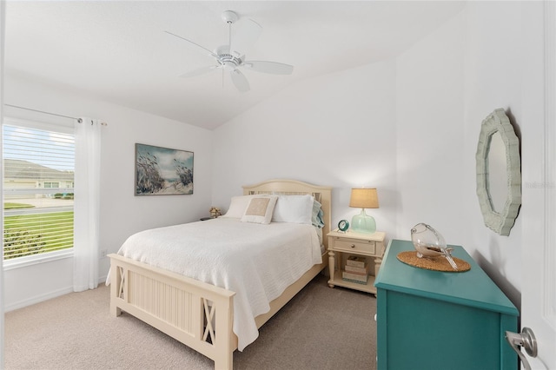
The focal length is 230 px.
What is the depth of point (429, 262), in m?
1.283
